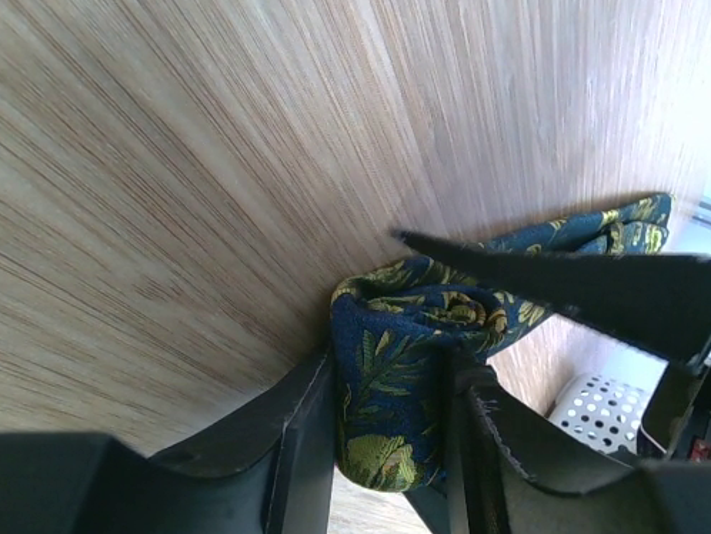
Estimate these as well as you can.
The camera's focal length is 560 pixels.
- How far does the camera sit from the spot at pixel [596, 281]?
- 5.1 inches.
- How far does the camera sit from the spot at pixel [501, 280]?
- 5.5 inches.
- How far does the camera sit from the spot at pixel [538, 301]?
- 5.2 inches.
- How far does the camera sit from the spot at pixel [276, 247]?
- 4.7 inches.
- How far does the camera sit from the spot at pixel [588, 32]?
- 7.6 inches.
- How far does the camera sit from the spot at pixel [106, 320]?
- 3.7 inches.
